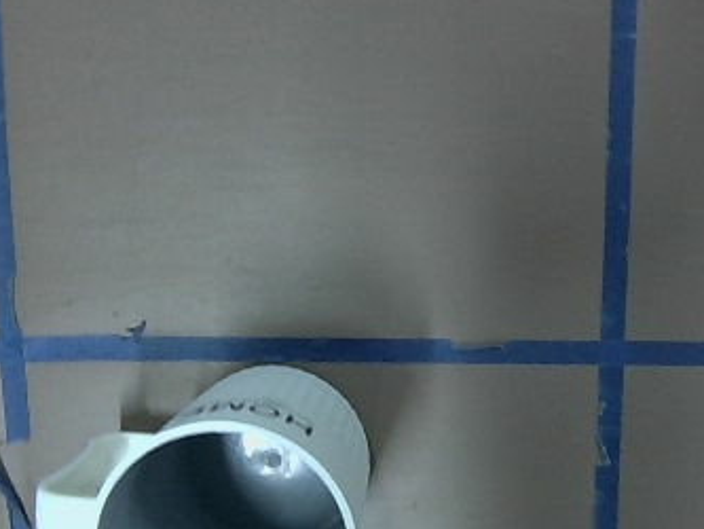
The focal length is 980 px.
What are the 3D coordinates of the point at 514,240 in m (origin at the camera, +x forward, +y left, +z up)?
(0.305, -0.051, 0.008)

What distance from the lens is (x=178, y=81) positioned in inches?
12.18

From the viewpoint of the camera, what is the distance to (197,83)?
0.31 meters

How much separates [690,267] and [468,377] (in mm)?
79

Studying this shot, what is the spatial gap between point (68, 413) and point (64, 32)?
11.9 centimetres

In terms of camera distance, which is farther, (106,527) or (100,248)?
(100,248)

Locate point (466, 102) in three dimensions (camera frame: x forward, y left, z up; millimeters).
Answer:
(301, -35, 49)

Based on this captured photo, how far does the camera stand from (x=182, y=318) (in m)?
0.32

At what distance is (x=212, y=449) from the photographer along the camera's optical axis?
0.33 m

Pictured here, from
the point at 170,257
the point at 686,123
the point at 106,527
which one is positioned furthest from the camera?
the point at 170,257

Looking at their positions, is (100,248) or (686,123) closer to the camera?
(686,123)

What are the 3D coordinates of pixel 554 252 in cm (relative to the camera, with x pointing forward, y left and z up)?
(30.5, -6.4, 0.4)

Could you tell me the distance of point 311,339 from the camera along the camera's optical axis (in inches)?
12.49

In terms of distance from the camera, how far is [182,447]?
0.32 metres

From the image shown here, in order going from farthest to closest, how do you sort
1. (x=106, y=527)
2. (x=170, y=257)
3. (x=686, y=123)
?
(x=170, y=257)
(x=686, y=123)
(x=106, y=527)

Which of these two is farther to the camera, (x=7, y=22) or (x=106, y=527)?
(x=7, y=22)

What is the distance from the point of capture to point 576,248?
0.998 feet

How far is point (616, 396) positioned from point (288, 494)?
0.371ft

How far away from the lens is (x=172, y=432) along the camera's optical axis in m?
0.26

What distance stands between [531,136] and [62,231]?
150mm

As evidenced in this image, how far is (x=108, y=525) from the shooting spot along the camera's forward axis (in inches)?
10.53

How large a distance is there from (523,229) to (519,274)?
1.4 cm

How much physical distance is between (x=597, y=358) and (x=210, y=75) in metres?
0.15
